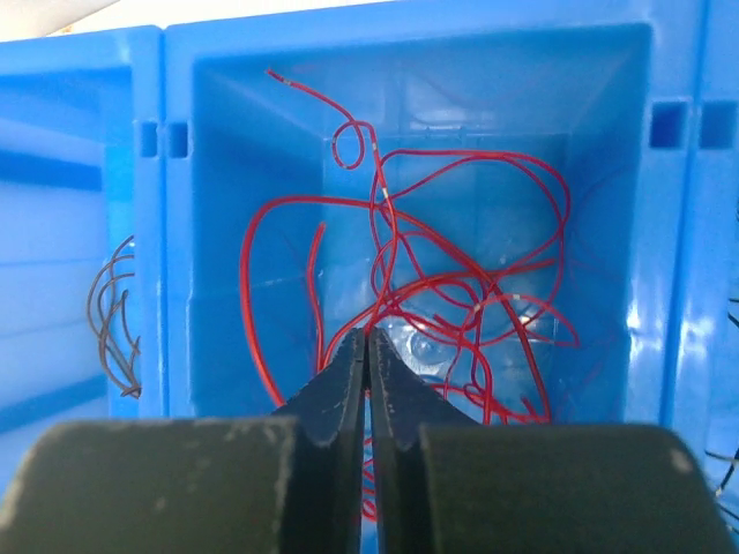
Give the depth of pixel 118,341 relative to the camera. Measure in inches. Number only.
11.5

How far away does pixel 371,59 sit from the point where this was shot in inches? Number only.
5.5

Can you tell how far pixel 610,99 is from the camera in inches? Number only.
5.5

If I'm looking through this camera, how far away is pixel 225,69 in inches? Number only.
5.8

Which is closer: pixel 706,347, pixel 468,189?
pixel 706,347

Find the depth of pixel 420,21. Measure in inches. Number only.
4.8

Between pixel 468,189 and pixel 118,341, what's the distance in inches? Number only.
9.4

